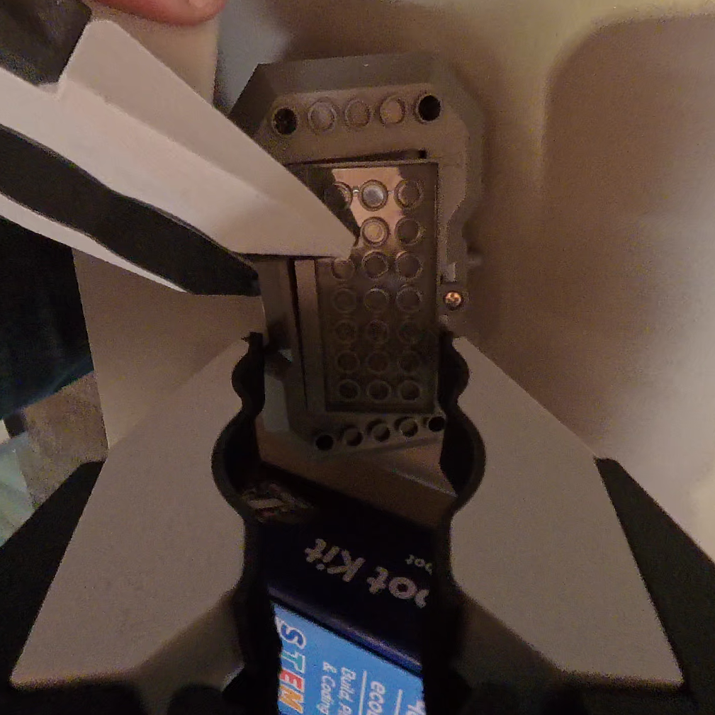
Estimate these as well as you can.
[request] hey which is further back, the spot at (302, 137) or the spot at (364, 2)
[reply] the spot at (364, 2)
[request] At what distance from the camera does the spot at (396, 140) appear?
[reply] 5.2 in
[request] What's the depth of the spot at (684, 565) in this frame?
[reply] 2.9 in
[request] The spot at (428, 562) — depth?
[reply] 8.1 in
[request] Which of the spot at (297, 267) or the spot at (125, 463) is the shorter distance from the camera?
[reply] the spot at (125, 463)
